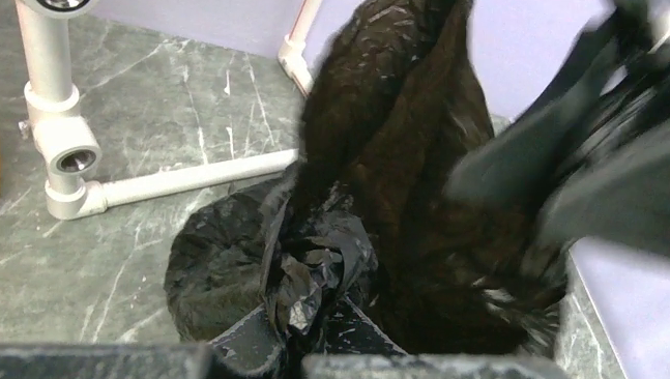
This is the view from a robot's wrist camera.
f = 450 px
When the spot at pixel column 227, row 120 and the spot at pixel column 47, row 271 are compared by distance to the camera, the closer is the spot at pixel column 47, row 271.
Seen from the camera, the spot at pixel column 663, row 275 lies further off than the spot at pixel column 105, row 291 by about 0.27 metres.
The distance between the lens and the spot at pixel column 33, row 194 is 0.45 metres.
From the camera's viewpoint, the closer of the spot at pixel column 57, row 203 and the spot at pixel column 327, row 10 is the spot at pixel column 57, row 203.
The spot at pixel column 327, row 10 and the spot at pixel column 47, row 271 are 0.51 metres apart.
